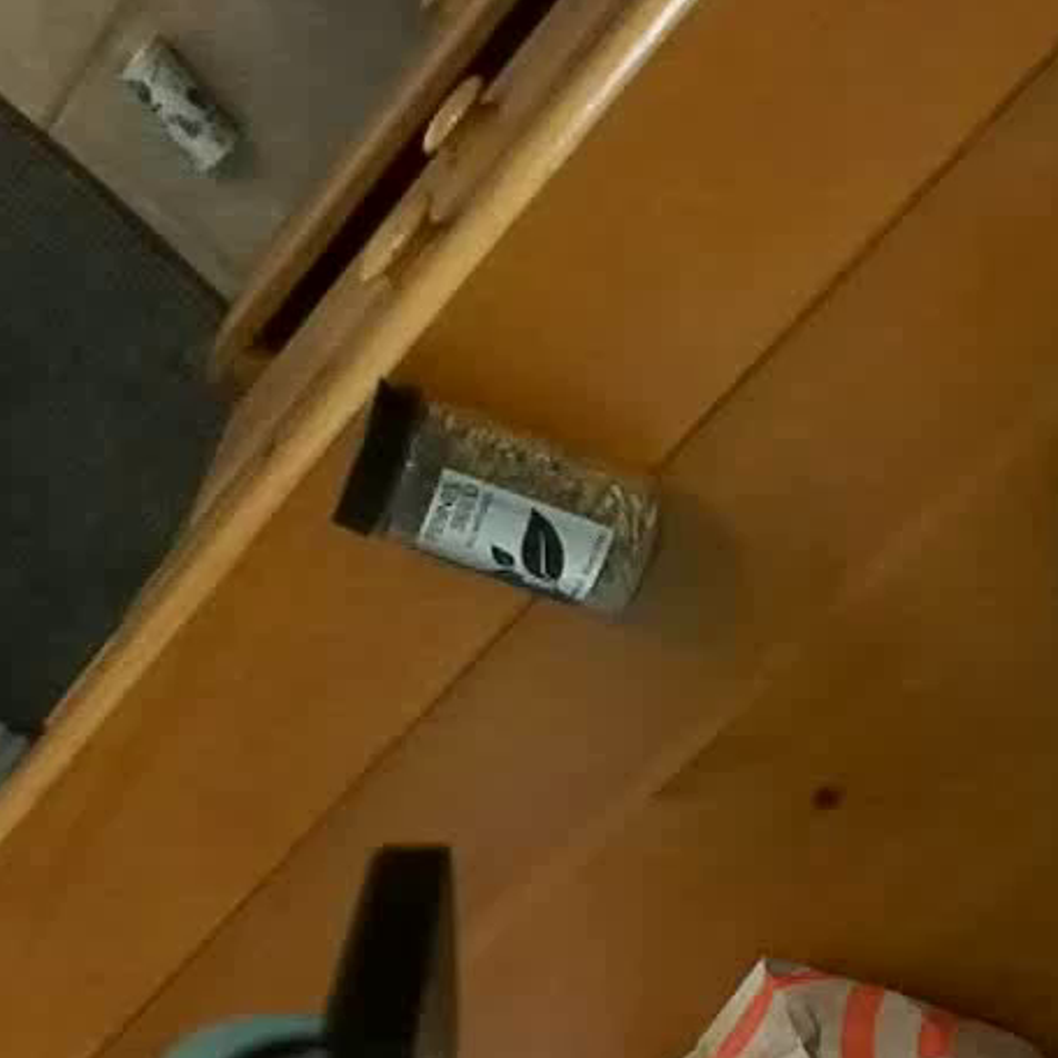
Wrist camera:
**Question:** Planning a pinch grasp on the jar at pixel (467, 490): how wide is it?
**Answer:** 4.1 centimetres.

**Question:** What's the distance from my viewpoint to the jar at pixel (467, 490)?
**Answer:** 47.6 centimetres.

